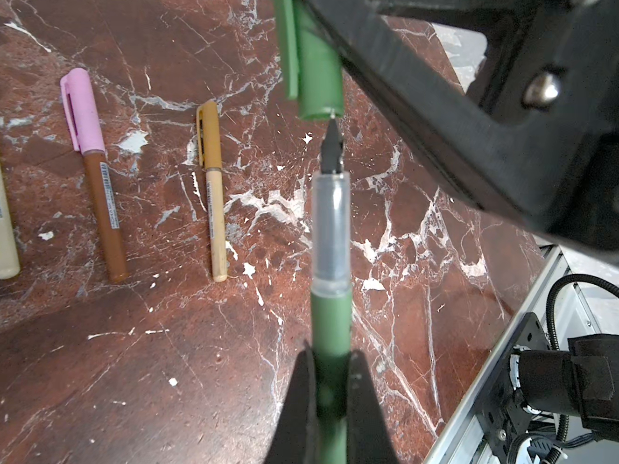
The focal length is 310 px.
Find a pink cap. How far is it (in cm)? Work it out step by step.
Pixel: (78, 101)
Opposite edges: (70, 71), (90, 150)
Apparent size = sqrt((90 - 70)**2 + (150 - 71)**2) = 81 px
Actual size ~ 5.5 cm
Depth = focal length * actual size / apparent size = 310 * 5.5 / 81 = 21.0 cm
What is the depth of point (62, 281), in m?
0.186
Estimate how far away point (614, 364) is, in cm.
30.2
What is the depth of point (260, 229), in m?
0.270
